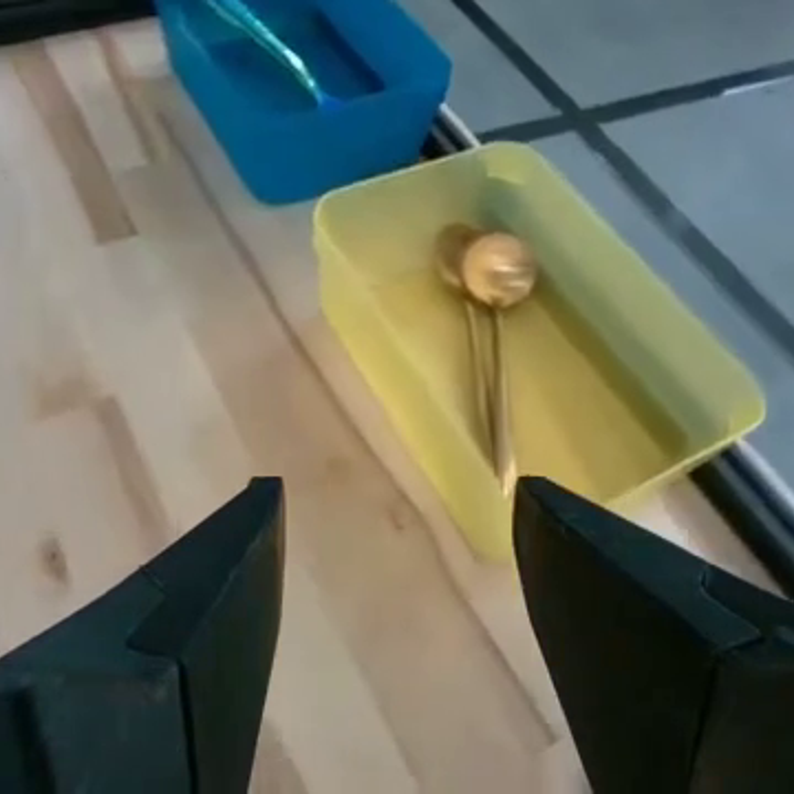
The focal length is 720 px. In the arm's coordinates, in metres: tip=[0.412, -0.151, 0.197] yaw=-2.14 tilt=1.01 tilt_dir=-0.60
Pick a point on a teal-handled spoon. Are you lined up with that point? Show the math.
Teal-handled spoon: pixel (276, 49)
Spot straight below the gripper: (343, 757)
Gap right in the picture ≈ -0.050 m
Gap up in the picture ≈ 0.390 m
Picture right, in the arm's axes = (cos(yaw), sin(yaw)) = (cos(-2.14), sin(-2.14)) = (-0.539, -0.842)
Picture up, in the arm's axes = (-sin(yaw), cos(yaw)) = (0.842, -0.539)
Move = gap right · picture right + gap up · picture up = -0.050 · (-0.539, -0.842) + 0.390 · (0.842, -0.539) = (0.355, -0.168) m
Target = tip + move = (0.412, -0.151) + (0.355, -0.168) = (0.767, -0.319) m
Length of the move = √(0.355² + (-0.168)²) = 0.393 m
Lined up (within 0.02 m)? 0.393 ≥ 0.02, so no
